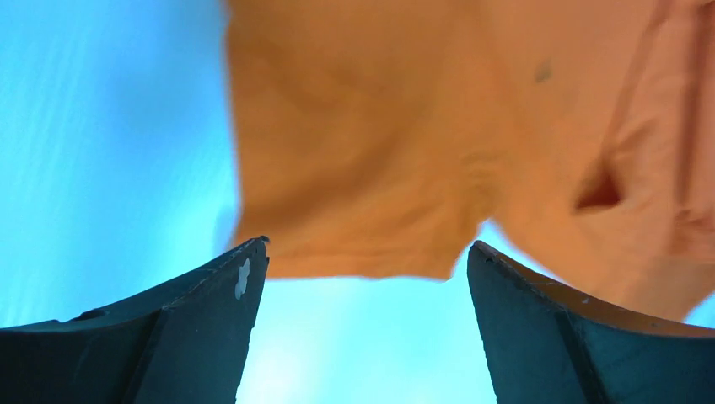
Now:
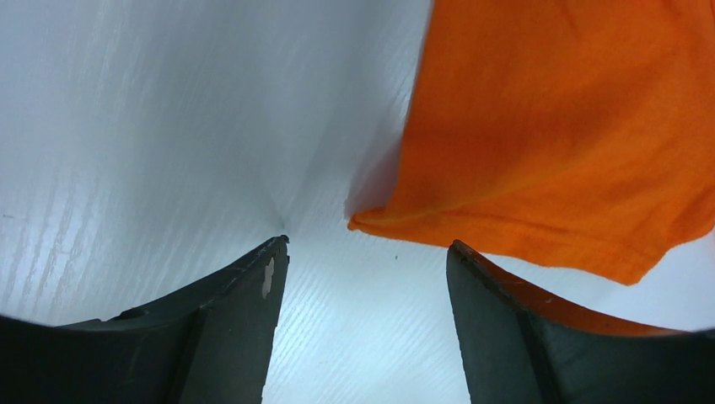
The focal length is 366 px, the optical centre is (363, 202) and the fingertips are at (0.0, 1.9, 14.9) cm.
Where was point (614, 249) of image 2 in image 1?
[424, 257]
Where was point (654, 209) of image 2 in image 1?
[440, 225]
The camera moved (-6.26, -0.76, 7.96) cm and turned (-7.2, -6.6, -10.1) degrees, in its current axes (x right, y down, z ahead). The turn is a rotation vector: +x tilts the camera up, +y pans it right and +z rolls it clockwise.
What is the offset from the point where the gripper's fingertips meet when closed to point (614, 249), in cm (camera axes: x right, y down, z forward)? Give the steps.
Match in image 1: (424, 257)
Lens distortion: small
Without the rotation = (424, 257) rotated by (7.2, 6.6, 10.1) degrees = (460, 225)
Parallax in x = 460 - 614 = -154 px
Pixels from centre = 460 - 363 = 97 px
Depth = (focal length · move right - pixels from centre · move ahead) / parallax = (366 · (-6.26) - 97 · 7.96) / (-154) = (-2291.16 - 772.12) / (-154) = -3063.28 / (-154) = 19.9 cm
Right of the camera ≈ 13.8 cm
Down from the camera ≈ 2.6 cm
Offset = (right, down, depth) - fingertips = (13.8, 2.6, 19.9) - (0.0, 1.9, 14.9) = (13.8, 0.7, 5.0) cm
Between the fingers? no
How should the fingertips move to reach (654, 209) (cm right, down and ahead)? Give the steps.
Match in image 1: (440, 225)
Lens distortion: small
Without the rotation = (440, 225) rotated by (7.2, 6.6, 10.1) degrees = (484, 196)
Parallax in x = 484 - 654 = -170 px
Pixels from centre = 484 - 363 = 121 px
Depth = (focal length · move right - pixels from centre · move ahead) / parallax = (366 · (-6.26) - 121 · 7.96) / (-170) = (-2291.16 - 963.16) / (-170) = -3254.32 / (-170) = 19.1 cm
Right of the camera ≈ 15.4 cm
Down from the camera ≈ 0.4 cm
Offset = (right, down, depth) - fingertips = (15.4, 0.4, 19.1) - (0.0, 1.9, 14.9) = (15.4, -1.5, 4.2) cm
Between the fingers? no
